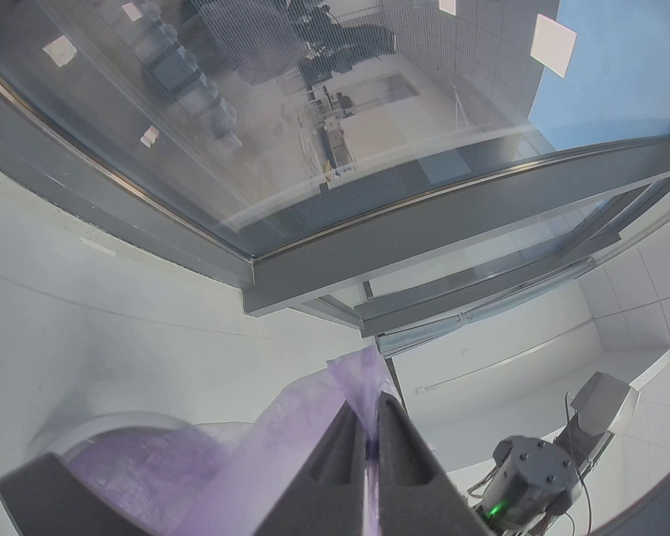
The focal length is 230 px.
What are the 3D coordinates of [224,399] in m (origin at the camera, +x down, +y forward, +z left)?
(0.308, 0.487, 0.270)

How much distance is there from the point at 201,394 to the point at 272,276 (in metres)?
0.35

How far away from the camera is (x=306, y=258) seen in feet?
2.10

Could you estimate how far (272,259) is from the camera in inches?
26.34

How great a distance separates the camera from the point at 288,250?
26.19 inches

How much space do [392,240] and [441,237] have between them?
12.5 centimetres

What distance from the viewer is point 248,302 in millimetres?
666

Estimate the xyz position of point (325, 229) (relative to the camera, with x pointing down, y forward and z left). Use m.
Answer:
(-0.108, 0.646, 0.026)

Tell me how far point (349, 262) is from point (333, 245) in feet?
0.22

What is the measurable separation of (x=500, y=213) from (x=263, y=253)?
0.67m

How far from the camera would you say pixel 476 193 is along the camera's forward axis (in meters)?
0.55

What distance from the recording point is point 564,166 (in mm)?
475

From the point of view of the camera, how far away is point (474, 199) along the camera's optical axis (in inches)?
21.61

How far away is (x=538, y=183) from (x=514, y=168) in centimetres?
8.3

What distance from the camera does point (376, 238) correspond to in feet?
1.96

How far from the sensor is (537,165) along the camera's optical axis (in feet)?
1.67

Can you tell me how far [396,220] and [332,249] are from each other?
188mm

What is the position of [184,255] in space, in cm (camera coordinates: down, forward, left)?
(-3.0, 47.8, 33.5)
